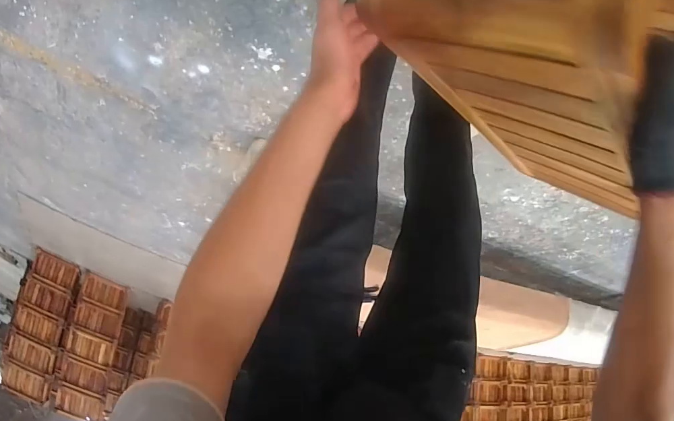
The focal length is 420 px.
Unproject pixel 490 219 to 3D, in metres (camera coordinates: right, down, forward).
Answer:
(0.615, 0.047, 1.597)

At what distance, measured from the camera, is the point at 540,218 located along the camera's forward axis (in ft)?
5.019

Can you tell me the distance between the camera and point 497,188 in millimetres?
1390

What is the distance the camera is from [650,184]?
0.247 m

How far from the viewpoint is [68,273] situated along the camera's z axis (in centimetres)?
365.2

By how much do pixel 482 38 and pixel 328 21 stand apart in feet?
0.470

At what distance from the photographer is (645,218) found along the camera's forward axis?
0.257 metres

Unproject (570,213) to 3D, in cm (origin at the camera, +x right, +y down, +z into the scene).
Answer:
(92.3, 3.1, 146.8)

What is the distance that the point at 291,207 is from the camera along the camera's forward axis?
37.9cm

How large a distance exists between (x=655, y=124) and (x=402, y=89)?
870mm

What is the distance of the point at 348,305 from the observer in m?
0.459

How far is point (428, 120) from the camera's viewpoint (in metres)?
0.609

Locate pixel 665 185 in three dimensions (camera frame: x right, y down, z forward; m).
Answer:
(0.243, -0.011, 0.239)

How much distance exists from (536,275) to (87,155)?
233.1 cm

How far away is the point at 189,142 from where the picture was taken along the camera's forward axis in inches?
55.06

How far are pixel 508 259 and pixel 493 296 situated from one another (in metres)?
0.436
